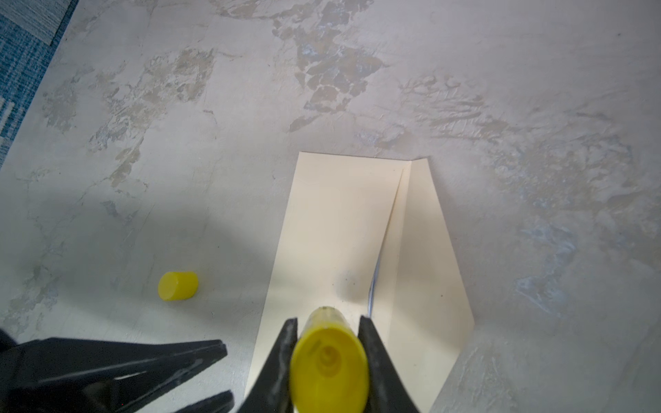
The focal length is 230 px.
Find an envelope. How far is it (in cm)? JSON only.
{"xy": [363, 207], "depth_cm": 20.9}
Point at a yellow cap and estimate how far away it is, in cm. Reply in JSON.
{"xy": [177, 284], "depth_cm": 21.9}
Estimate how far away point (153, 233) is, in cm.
27.3
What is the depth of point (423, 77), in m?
0.22
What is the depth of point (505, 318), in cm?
16.3
